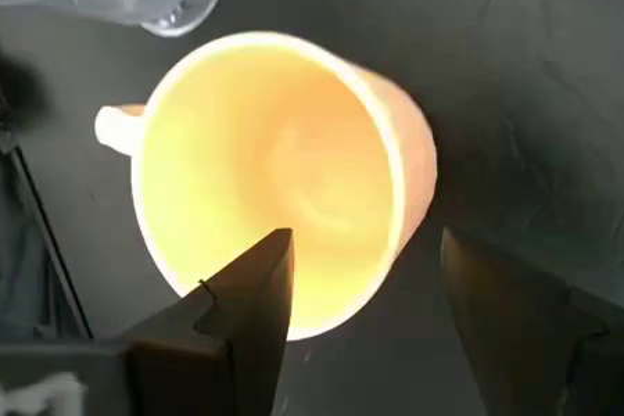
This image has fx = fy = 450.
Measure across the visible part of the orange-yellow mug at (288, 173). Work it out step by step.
True size ≈ 11.9 cm
Endpoints: (154, 258), (410, 98)
Apparent size = √((410 − 154)² + (258 − 98)²) = 302 px
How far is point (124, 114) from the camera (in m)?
0.16
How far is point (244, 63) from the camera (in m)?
0.15
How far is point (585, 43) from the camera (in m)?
0.17
